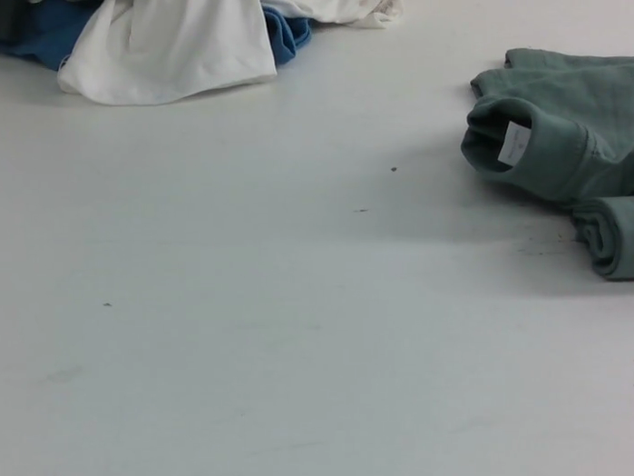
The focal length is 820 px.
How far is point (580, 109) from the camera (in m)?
0.432
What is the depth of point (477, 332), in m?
0.344
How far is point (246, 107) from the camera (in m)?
0.525
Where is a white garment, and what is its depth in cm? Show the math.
Pixel: (161, 51)
Endpoints: (73, 52), (271, 52)
Span in the image = 271 - 73 = 198 px
Physical span: about 13.0 cm
Depth = focal length * physical span / span in the image = 820 * 13.0 / 198 = 53.8 cm
